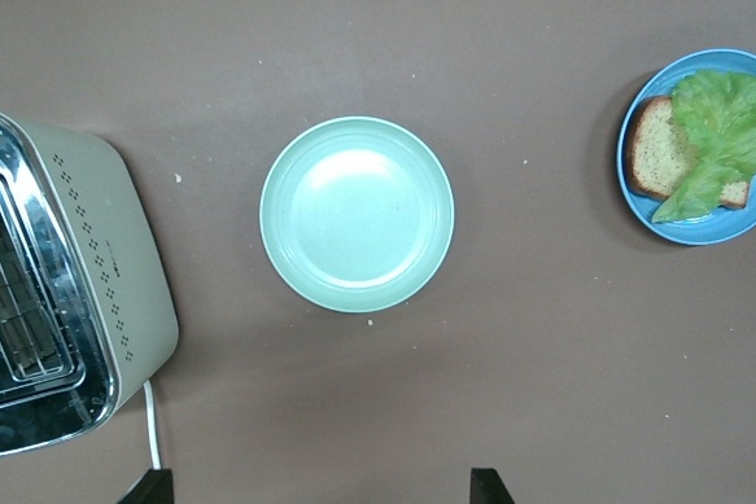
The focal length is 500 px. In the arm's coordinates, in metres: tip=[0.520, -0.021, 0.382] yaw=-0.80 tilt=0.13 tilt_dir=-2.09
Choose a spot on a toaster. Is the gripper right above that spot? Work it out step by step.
Toaster: pixel (44, 237)
Where the gripper would land: (332, 273)
Gap right in the image: about -0.198 m
Gap up in the image: about 0.062 m
Image right, in the arm's axes = (cos(yaw), sin(yaw)) = (cos(-0.80), sin(-0.80)) = (0.697, -0.717)
Image up, in the arm's axes = (-sin(yaw), cos(yaw)) = (0.717, 0.697)
Move = gap right * image right + gap up * image up = -0.198 * (0.697, -0.717) + 0.062 * (0.717, 0.697) = (-0.094, 0.185) m
New position = tip + move = (0.520, -0.021) + (-0.094, 0.185) = (0.426, 0.164) m
Length of the move = sqrt((-0.094)^2 + 0.185^2) = 0.208 m
Lined up (within 0.02 m)? 0.208 >= 0.02, so no
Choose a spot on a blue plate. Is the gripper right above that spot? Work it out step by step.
Blue plate: pixel (355, 206)
Where the gripper would land: (332, 273)
Gap right in the image: about 0.026 m
Gap up in the image: about 0.070 m
Image right, in the arm's axes = (cos(yaw), sin(yaw)) = (cos(-0.80), sin(-0.80)) = (0.697, -0.717)
Image up, in the arm's axes = (-sin(yaw), cos(yaw)) = (0.717, 0.697)
Move = gap right * image right + gap up * image up = 0.026 * (0.697, -0.717) + 0.070 * (0.717, 0.697) = (0.068, 0.030) m
New position = tip + move = (0.520, -0.021) + (0.068, 0.030) = (0.588, 0.009) m
Length of the move = sqrt(0.068^2 + 0.030^2) = 0.074 m
Lined up (within 0.02 m)? 0.074 >= 0.02, so no
